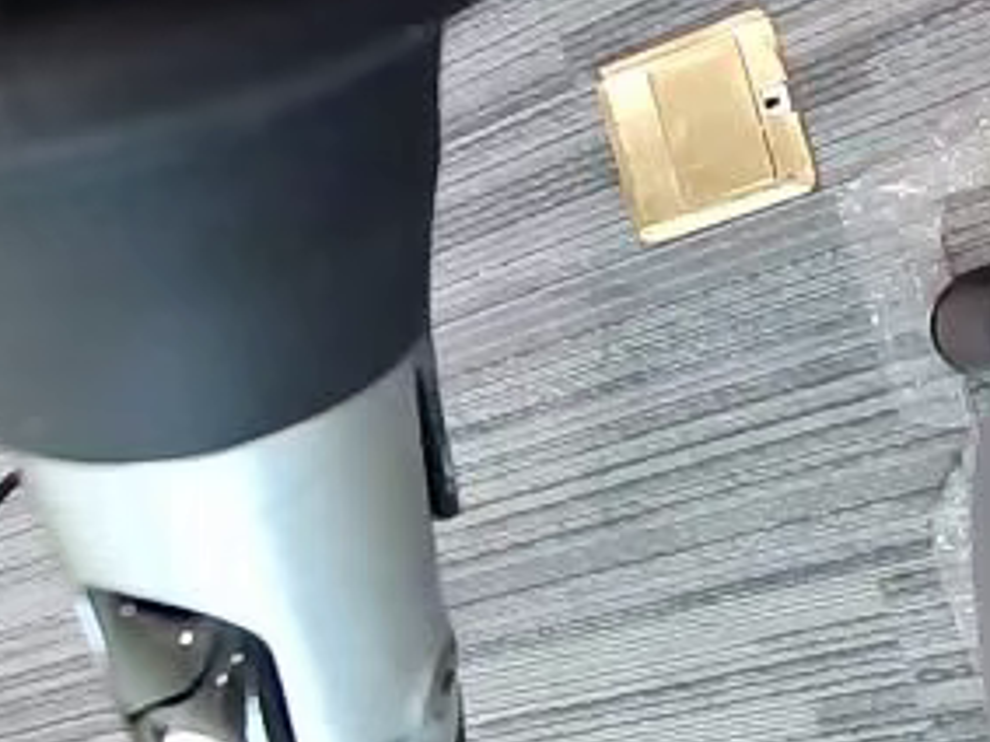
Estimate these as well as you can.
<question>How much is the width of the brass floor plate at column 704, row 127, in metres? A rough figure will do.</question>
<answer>0.11 m</answer>
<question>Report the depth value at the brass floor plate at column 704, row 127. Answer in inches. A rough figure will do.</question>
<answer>25 in</answer>
